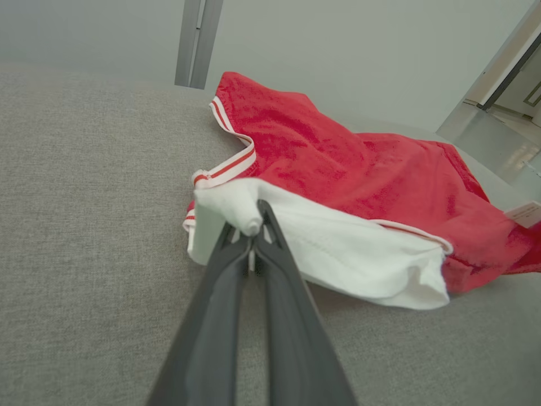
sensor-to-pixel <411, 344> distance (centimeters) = 20.0
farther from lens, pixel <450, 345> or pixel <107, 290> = pixel <450, 345>
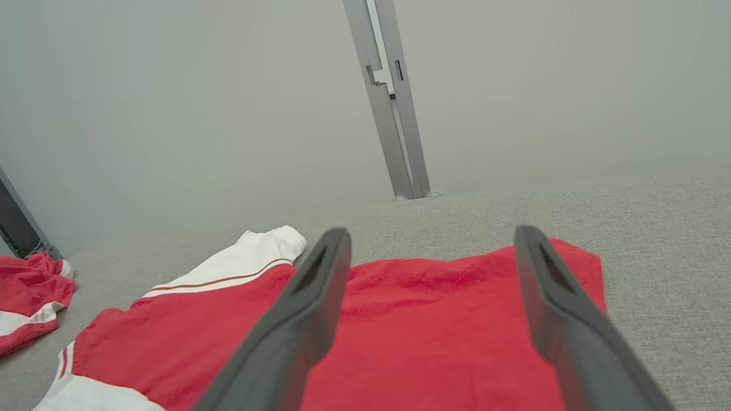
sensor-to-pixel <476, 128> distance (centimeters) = 74.6
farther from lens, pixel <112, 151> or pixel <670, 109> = pixel <112, 151>
